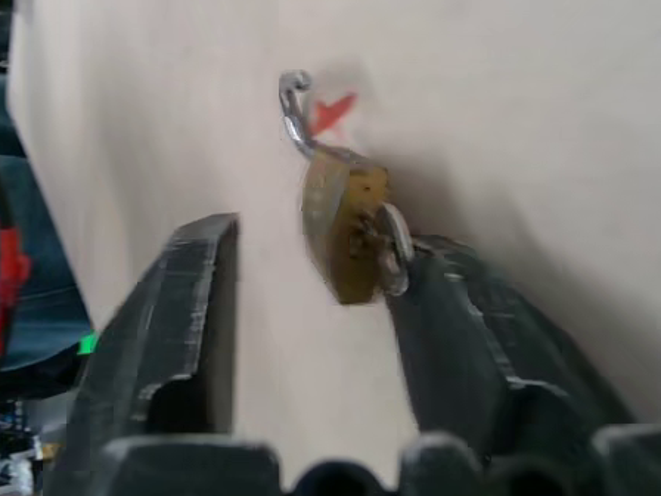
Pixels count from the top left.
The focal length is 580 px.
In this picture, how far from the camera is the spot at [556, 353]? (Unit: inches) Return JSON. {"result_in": 2.9}
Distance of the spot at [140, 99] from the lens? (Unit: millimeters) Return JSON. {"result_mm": 227}
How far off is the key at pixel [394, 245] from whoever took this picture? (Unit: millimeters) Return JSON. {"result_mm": 97}
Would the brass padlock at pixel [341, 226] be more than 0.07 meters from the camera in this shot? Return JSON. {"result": true}
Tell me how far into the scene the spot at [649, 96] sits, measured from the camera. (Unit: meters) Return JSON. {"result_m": 0.072}
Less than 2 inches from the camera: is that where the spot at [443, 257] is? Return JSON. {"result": false}
